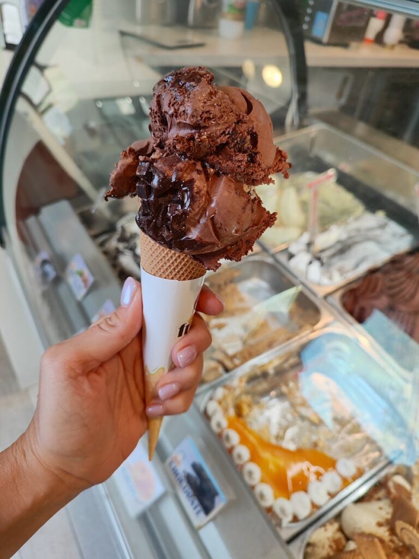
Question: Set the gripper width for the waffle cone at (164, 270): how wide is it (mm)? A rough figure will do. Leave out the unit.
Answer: 35

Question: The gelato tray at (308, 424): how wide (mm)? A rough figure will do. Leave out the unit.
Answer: 151

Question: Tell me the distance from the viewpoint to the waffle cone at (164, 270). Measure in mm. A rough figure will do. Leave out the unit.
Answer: 290

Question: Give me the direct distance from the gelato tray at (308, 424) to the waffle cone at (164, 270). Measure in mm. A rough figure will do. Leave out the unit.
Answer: 209

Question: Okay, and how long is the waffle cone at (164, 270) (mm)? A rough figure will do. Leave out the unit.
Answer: 122

